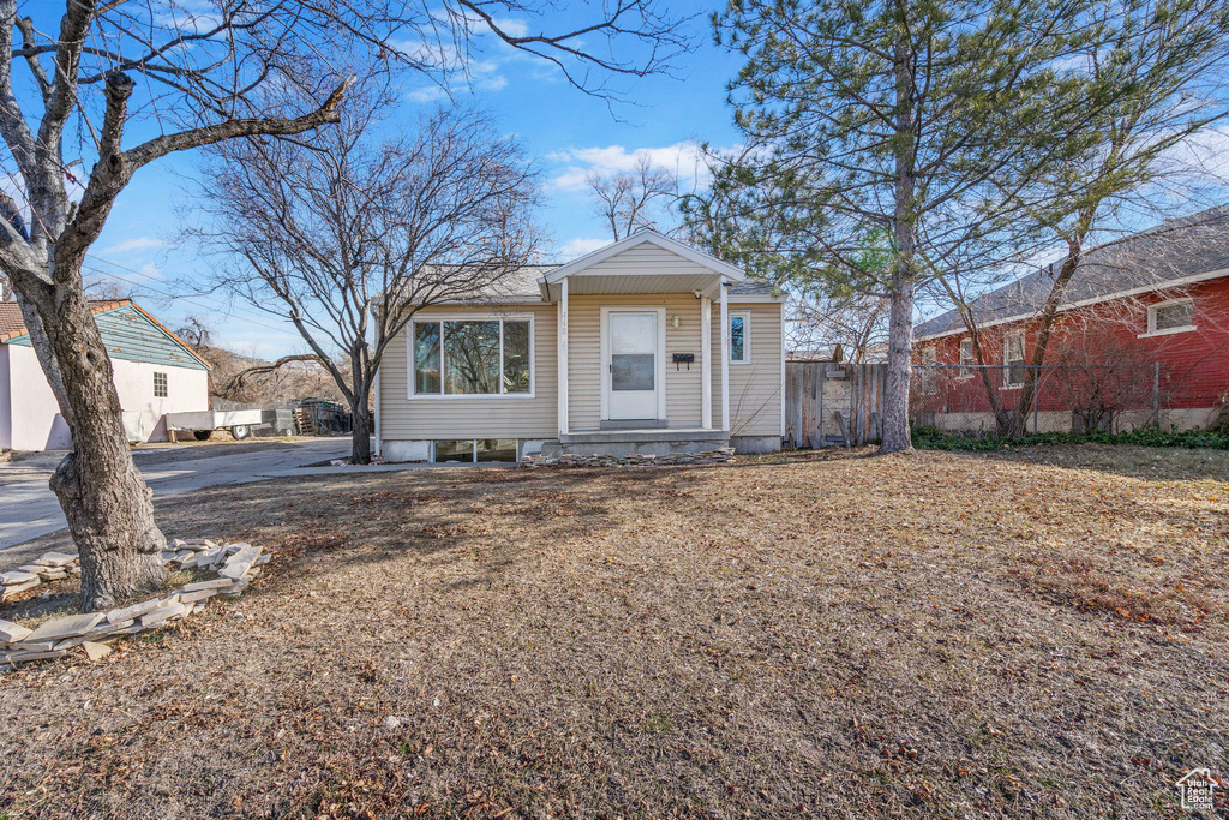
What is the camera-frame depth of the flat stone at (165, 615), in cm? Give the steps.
Opposite edges: (141, 625), (190, 606)
Actual size across the view ≈ 28.6 cm
Size in the image = √((190 − 141)² + (625 − 606)²) = 53 px
Focal length ≈ 550 px
Depth = focal length × actual size / size in the image = 550 × 28.6 / 53 = 296.8 cm
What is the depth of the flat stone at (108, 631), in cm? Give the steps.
Opposite edges: (83, 639), (140, 626)
Actual size across the view ≈ 30.3 cm
Size in the image = √((140 − 83)² + (639 − 626)²) = 58 px
Depth = focal length × actual size / size in the image = 550 × 30.3 / 58 = 287.3 cm
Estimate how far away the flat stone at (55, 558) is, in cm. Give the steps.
Opposite edges: (36, 559), (75, 560)
Actual size across the view ≈ 26.8 cm
Size in the image = √((75 − 36)² + (560 − 559)²) = 39 px
Depth = focal length × actual size / size in the image = 550 × 26.8 / 39 = 377.9 cm
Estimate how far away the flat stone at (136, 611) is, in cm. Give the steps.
Opposite edges: (106, 618), (159, 604)
Actual size across the view ≈ 29.2 cm
Size in the image = √((159 − 106)² + (618 − 604)²) = 55 px
Depth = focal length × actual size / size in the image = 550 × 29.2 / 55 = 292.0 cm
